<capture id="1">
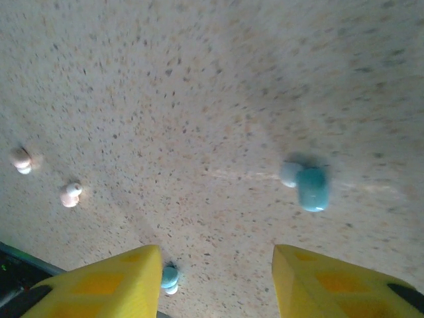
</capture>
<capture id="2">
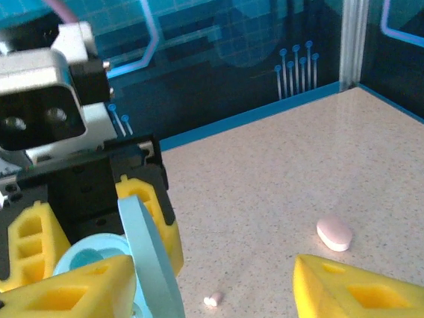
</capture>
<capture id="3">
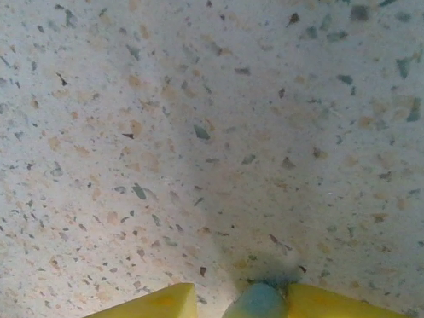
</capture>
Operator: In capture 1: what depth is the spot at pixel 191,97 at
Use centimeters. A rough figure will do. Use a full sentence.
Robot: The distance from the camera to the spot at pixel 191,97 is 15 cm.
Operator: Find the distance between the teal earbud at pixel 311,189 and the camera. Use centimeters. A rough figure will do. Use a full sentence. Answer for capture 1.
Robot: The teal earbud at pixel 311,189 has a depth from the camera of 12 cm.
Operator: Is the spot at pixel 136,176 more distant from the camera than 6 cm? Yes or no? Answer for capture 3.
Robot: yes
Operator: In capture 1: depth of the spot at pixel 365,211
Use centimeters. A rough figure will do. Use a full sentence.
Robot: Looking through the camera, the spot at pixel 365,211 is about 12 cm away.
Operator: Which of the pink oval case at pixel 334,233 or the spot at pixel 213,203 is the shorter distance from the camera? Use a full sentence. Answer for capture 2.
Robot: The pink oval case at pixel 334,233 and the spot at pixel 213,203 differ in depth, and the closer of them is the pink oval case at pixel 334,233.
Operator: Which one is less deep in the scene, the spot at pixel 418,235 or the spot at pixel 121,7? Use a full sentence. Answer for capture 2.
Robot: Between the spot at pixel 418,235 and the spot at pixel 121,7, the one closer to the camera is the spot at pixel 418,235.
